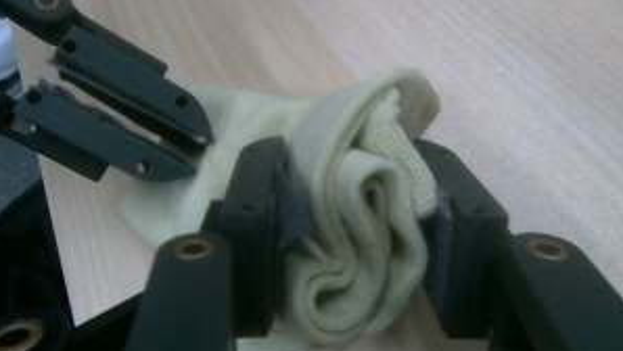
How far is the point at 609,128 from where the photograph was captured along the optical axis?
0.346 feet

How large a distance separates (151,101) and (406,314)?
0.257ft

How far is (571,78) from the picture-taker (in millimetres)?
112

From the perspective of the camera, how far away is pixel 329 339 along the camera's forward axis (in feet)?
0.261

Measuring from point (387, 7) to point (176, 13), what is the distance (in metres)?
0.083

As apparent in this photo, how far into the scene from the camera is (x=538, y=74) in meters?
0.115

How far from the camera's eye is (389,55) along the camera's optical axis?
0.132 m

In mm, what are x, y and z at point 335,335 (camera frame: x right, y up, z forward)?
(4, -27, 80)

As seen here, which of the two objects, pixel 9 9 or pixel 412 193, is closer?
pixel 412 193

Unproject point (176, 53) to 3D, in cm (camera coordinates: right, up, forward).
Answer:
(-4.9, 4.5, 16.2)

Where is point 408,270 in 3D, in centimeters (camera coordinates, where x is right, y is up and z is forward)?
(1.6, -1.6, 7.7)

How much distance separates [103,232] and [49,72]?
8.5cm

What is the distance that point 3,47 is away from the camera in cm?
122.7

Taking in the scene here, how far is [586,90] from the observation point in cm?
11.0

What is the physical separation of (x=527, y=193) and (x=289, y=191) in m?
0.061

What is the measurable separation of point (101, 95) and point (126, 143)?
0.68 inches

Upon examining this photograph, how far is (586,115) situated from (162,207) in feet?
0.349

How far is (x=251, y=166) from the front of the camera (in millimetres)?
80

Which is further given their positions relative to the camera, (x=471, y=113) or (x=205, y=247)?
(x=471, y=113)

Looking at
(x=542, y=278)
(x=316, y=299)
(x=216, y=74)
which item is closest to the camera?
(x=542, y=278)

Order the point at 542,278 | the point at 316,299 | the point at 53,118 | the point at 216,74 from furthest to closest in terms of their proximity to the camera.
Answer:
the point at 216,74 > the point at 53,118 > the point at 316,299 > the point at 542,278

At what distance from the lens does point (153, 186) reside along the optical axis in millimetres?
125
